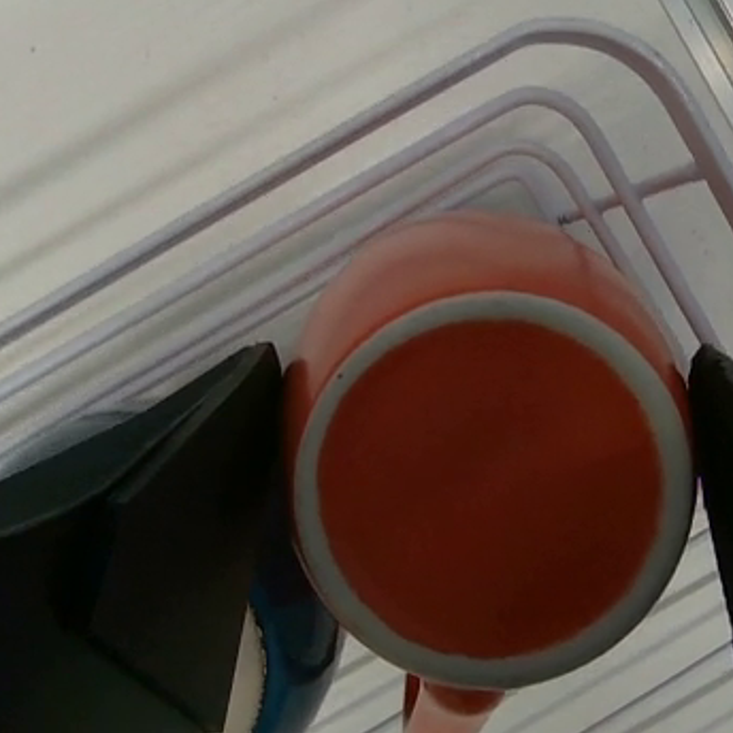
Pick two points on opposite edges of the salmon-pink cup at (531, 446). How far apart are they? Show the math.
True size ≈ 5.7 cm
Edges: (291, 469), (690, 431)
Size in pixels = √((690 - 291)² + (469 - 431)²) = 401 px
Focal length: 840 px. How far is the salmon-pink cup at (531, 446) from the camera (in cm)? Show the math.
Depth = focal length · true size / size in pixels = 840 · 5.7 / 401 = 11.9 cm
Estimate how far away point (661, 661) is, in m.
0.247
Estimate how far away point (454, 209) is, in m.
0.238
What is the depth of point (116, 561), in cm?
8.1
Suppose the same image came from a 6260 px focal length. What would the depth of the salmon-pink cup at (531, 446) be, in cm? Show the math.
Depth = focal length · true size / size in pixels = 6260 · 5.7 / 401 = 89.0 cm
